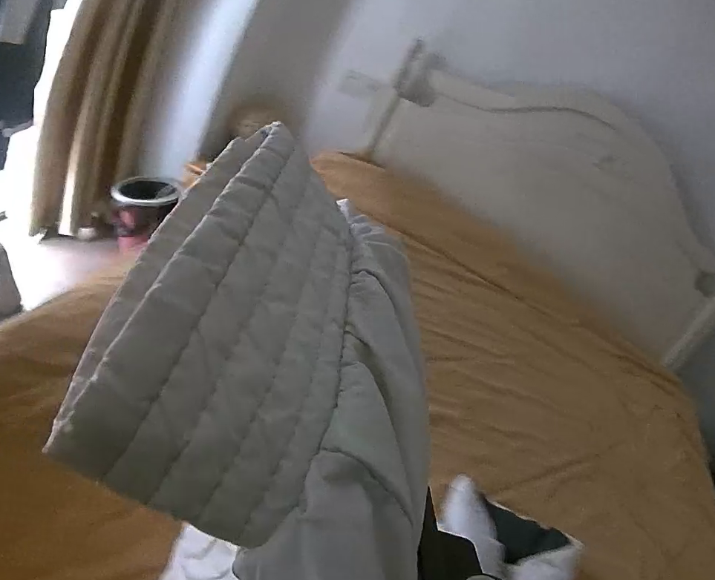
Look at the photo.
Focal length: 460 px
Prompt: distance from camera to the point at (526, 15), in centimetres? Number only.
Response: 128.6

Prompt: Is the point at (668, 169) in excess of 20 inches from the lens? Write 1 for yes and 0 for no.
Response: 1

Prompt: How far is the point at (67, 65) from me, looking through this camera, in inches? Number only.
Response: 44.0

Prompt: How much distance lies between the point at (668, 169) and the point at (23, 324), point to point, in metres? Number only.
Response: 1.750

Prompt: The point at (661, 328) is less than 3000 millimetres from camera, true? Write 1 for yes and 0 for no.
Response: 1

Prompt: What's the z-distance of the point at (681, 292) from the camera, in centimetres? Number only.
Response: 134.8

